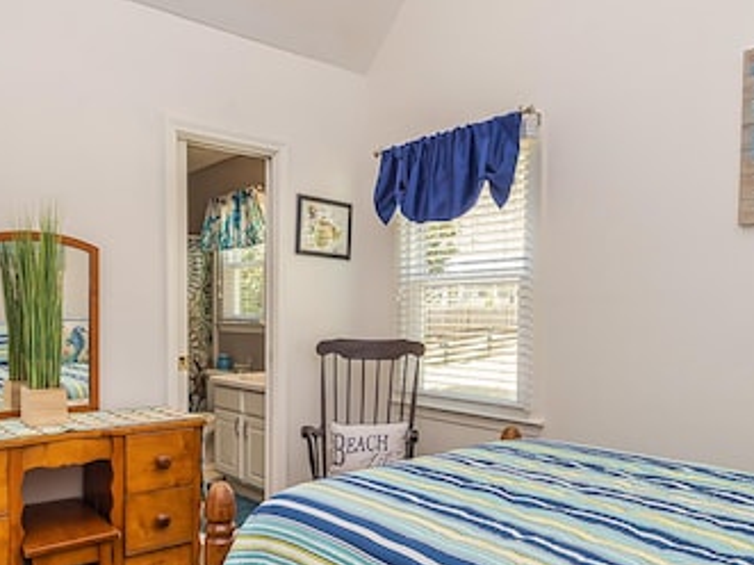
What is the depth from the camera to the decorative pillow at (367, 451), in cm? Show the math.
Edge pixels: (327, 443), (407, 442)
Actual span parallel to the image plane ≈ 39.2 cm
Span in the image = √((407 − 327)² + (443 − 442)²) = 80 px
Focal length ≈ 620 px
Distance = focal length × actual span ÷ span in the image = 620 × 39.2 ÷ 80 = 303.8 cm
